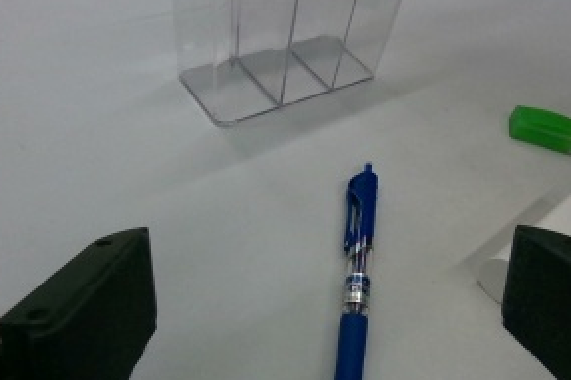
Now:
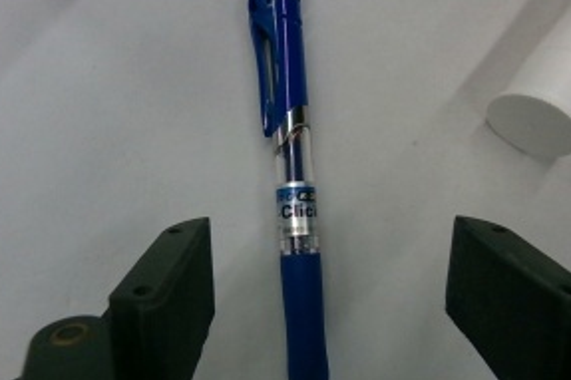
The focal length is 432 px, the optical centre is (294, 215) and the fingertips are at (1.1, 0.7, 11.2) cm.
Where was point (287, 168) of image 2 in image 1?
[356, 265]
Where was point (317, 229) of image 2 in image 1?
[368, 304]
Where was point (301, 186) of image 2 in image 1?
[363, 275]
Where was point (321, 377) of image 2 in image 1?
out of view
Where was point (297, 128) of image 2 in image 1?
[366, 247]
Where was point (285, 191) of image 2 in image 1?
[353, 277]
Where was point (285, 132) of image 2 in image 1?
[359, 246]
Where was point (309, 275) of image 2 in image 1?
[359, 328]
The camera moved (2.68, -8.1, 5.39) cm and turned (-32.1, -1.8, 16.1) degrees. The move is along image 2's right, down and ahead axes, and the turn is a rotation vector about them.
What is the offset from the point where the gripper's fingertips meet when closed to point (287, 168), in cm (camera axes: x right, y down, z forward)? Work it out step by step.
Same point in image 1: (356, 265)
Lens distortion: small
Without the rotation = (356, 265) rotated by (32.1, 1.8, -16.1) degrees = (353, -13)
Disparity in y = -13 − 168 = -181 px
Pixels from centre = -13 − 215 = -228 px
Depth = (focal length × move down − pixels from centre × move ahead) / disparity = (432 × (-8.1) − (-228) × 5.39) / (-181) = (-3499.2 − (-1228.92)) / (-181) = -2270.28 / (-181) = 12.5 cm
Right of the camera = (x − centre x) × depth / focal length = (287 − 294) × 12.5 / 432 = -0.2 cm
Down from the camera = (y − centre y) × depth / focal length = (168 − 215) × 12.5 / 432 = -1.4 cm
From the fingertips = (right, down, depth) − fingertips = (-0.2, -1.4, 12.5) − (1.1, 0.7, 11.2) = (-1.3, -2.1, 1.3) cm
Between the fingers? no
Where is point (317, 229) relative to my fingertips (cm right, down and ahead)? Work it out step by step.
Same point in image 1: (368, 304)
Lens distortion: small
Without the rotation = (368, 304) rotated by (32.1, 1.8, -16.1) degrees = (374, 28)
Disparity in y = 28 − 229 = -201 px
Pixels from centre = 28 − 215 = -187 px
Depth = (focal length × move down − pixels from centre × move ahead) / disparity = (432 × (-8.1) − (-187) × 5.39) / (-201) = (-3499.2 − (-1007.93)) / (-201) = -2491.27 / (-201) = 12.4 cm
Right of the camera = (x − centre x) × depth / focal length = (317 − 294) × 12.4 / 432 = 0.7 cm
Down from the camera = (y − centre y) × depth / focal length = (229 − 215) × 12.4 / 432 = 0.4 cm
From the fingertips = (right, down, depth) − fingertips = (0.7, 0.4, 12.4) − (1.1, 0.7, 11.2) = (-0.4, -0.3, 1.2) cm
Between the fingers? maybe
